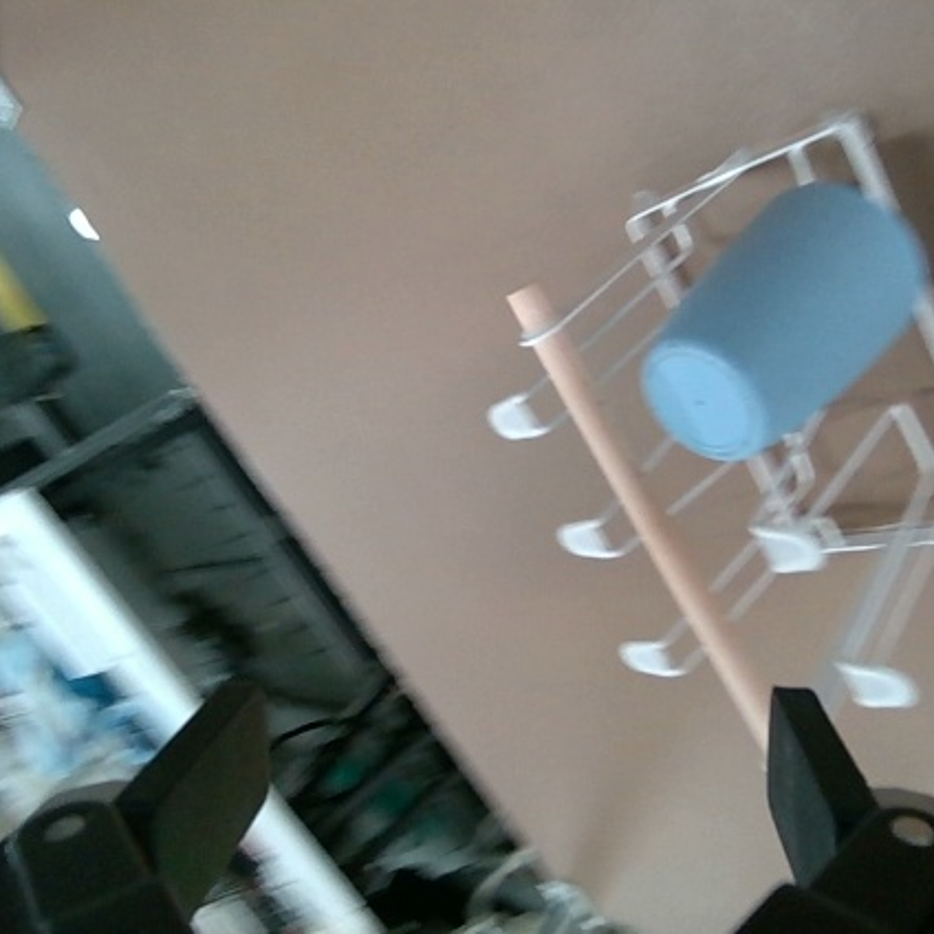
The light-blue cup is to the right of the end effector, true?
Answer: Yes
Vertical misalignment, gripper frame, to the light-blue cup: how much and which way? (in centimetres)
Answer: 9.0 cm up in the wrist view.
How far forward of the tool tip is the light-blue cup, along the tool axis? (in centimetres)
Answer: The light-blue cup is 14.6 cm ahead.
